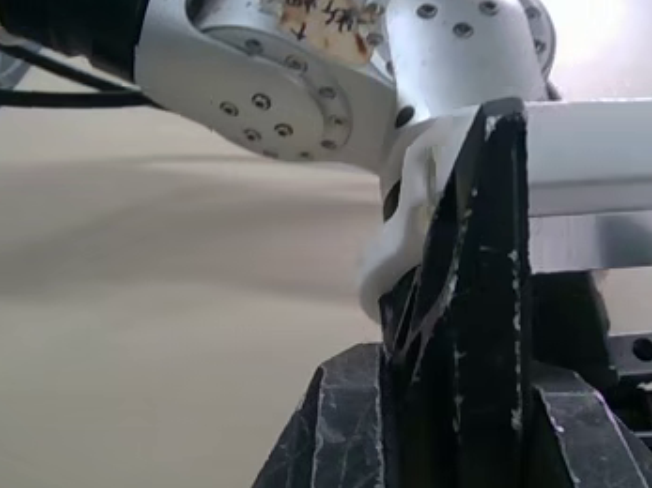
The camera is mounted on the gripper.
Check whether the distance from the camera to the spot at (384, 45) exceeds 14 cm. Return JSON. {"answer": true}
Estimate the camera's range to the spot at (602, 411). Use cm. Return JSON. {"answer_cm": 7.3}
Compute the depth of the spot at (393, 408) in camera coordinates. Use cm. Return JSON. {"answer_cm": 7.6}
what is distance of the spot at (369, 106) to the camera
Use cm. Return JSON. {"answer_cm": 20.8}
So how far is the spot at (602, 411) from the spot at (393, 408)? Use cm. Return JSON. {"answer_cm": 2.2}
